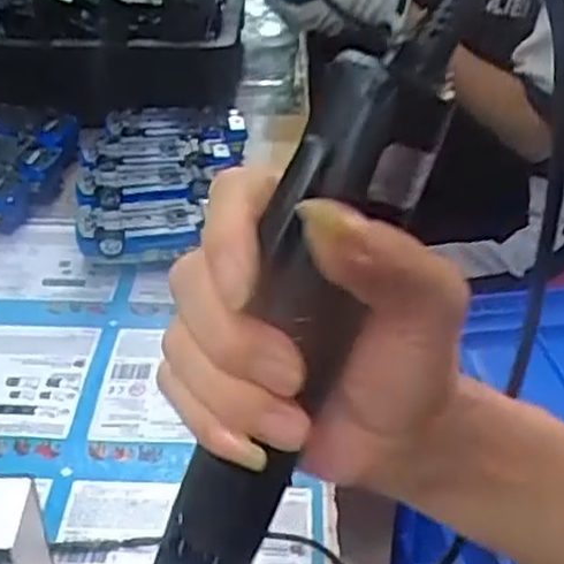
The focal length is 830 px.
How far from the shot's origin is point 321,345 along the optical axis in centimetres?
27.2

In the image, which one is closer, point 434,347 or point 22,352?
point 434,347

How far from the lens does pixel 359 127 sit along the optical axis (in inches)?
9.13

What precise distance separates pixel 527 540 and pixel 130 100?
729 mm

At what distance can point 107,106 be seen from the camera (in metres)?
0.96

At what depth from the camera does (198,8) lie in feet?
2.92

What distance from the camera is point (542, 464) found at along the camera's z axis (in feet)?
1.06

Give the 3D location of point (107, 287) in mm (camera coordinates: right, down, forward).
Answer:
(-131, 4, 616)

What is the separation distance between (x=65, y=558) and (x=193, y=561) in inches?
6.28

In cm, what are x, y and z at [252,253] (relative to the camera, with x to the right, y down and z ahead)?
(-0.9, -0.8, 23.8)

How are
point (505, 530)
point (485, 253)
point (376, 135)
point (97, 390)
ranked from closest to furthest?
point (376, 135) → point (505, 530) → point (97, 390) → point (485, 253)

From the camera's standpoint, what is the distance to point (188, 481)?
286mm

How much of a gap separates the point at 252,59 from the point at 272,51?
0.04 m

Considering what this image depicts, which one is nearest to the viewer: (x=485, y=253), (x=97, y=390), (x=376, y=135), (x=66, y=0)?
(x=376, y=135)

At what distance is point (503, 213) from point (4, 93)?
606 millimetres

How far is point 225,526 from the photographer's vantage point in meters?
0.28

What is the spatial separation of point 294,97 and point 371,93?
2.396 feet

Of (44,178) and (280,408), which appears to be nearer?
(280,408)

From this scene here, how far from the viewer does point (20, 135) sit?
775 mm

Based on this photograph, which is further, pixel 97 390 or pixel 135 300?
pixel 135 300

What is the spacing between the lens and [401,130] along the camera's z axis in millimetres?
240

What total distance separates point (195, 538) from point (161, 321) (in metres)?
0.32

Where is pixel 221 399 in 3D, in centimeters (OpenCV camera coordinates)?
(-1.9, 3.6, 25.1)
